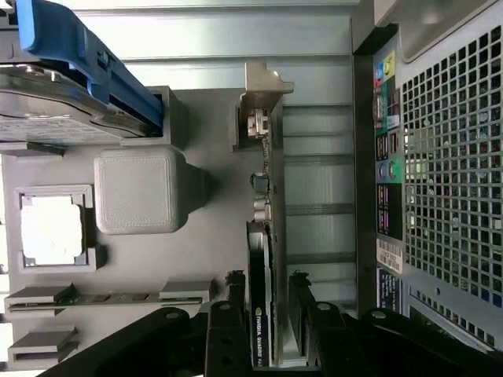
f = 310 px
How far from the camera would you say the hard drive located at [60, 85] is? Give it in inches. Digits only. 4.1
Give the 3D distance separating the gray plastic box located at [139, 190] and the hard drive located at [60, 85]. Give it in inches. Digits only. 1.8
